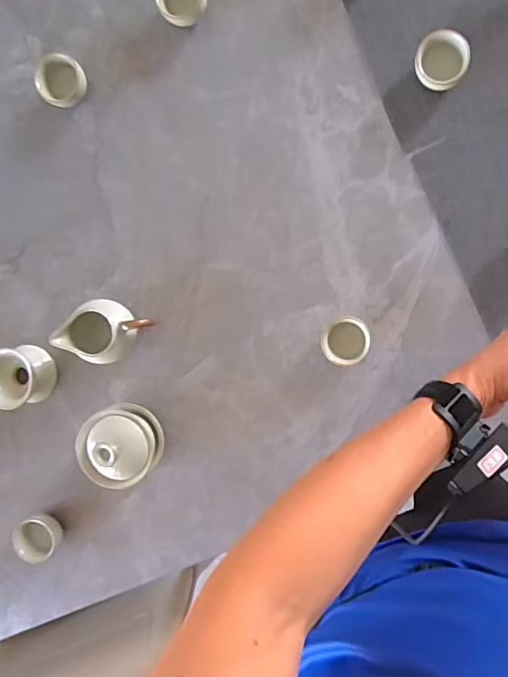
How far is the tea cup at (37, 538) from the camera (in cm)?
65.1
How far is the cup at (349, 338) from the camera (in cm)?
60.5
